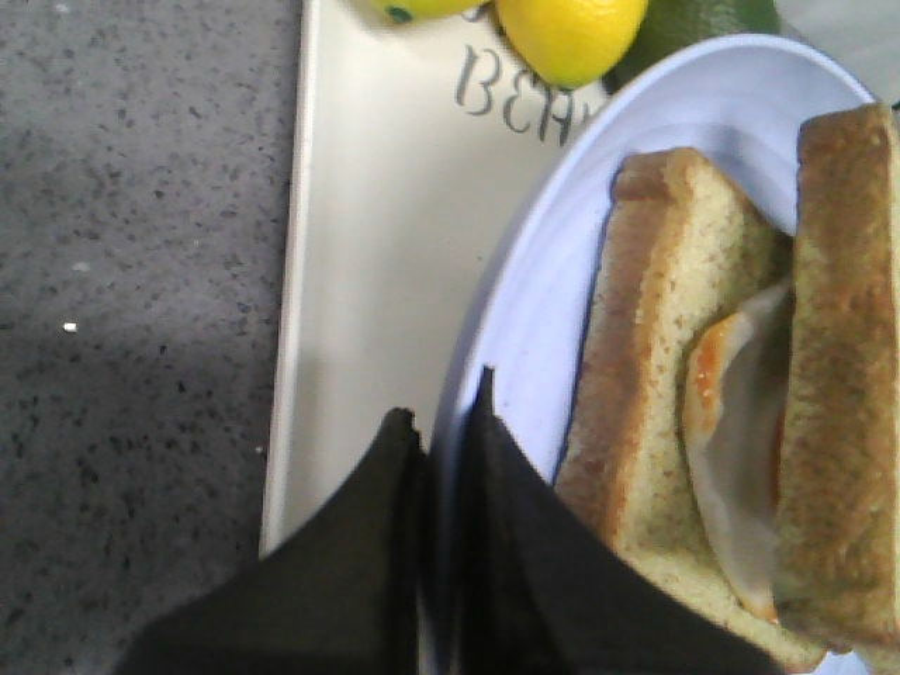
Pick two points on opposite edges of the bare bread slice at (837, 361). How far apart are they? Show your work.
Real size ≈ 12.0 cm
Edges: (837, 113), (837, 646)
Size in the image = 646 - 113 = 533 px
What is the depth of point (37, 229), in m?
0.158
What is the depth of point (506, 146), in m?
0.260
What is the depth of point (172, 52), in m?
0.189
